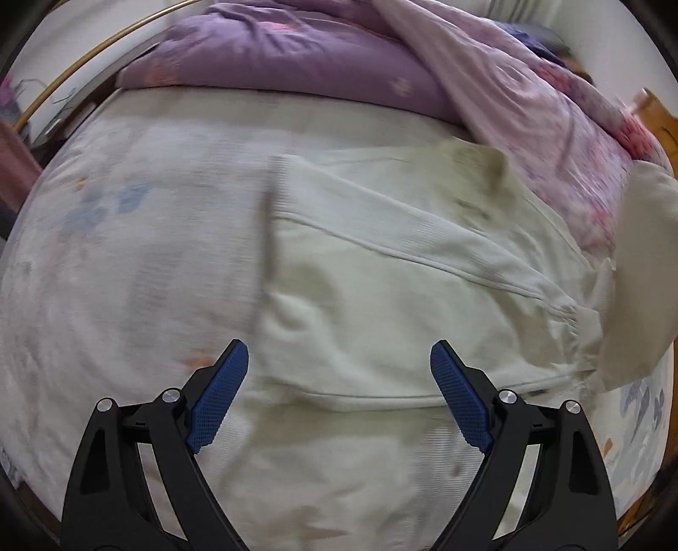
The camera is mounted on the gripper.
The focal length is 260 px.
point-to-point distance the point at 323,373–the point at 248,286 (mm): 87
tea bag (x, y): no tea bag visible
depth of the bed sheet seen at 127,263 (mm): 182
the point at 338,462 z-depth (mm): 146
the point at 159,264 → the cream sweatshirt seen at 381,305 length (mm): 191
